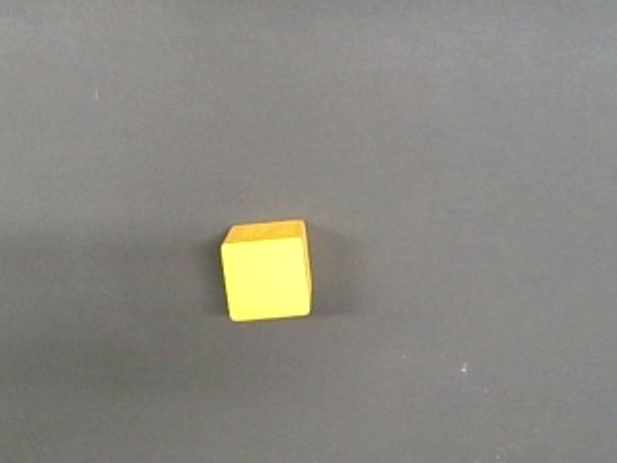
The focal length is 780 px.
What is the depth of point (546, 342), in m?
0.53
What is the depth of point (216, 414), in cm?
55.4
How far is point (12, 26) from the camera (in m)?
0.51
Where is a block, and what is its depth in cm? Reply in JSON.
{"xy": [266, 274], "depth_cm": 47.7}
